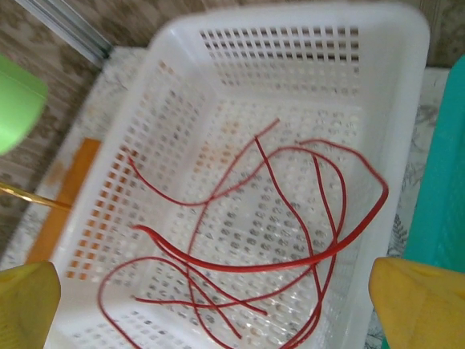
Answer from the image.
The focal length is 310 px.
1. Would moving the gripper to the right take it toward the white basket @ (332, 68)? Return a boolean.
True
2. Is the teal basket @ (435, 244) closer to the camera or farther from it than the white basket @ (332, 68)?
Closer
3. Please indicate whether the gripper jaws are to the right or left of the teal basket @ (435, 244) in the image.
Left
